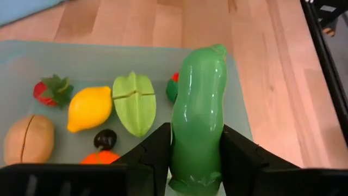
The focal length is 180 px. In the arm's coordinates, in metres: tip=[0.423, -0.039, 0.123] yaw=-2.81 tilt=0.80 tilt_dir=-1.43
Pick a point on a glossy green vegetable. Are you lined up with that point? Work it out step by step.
Glossy green vegetable: pixel (198, 114)
Going straight down, the gripper lands at: (192, 130)
Gap right in the picture ≈ -0.005 m (measured parallel to the ground, though from here the point appears right of the landing spot)
Gap up in the picture ≈ 0.001 m
Picture right, in the arm's axes = (cos(yaw), sin(yaw)) = (cos(-2.81), sin(-2.81)) = (-0.946, -0.326)
Picture up, in the arm's axes = (-sin(yaw), cos(yaw)) = (0.326, -0.946)
Move = gap right × picture right + gap up × picture up = -0.005 × (-0.946, -0.326) + 0.001 × (0.326, -0.946) = (0.005, 0.001) m
New position = tip + move = (0.423, -0.039) + (0.005, 0.001) = (0.428, -0.038) m
Distance to move = √(0.005² + 0.001²) = 0.005 m
Lined up (within 0.02 m)? 0.005 < 0.02, so yes
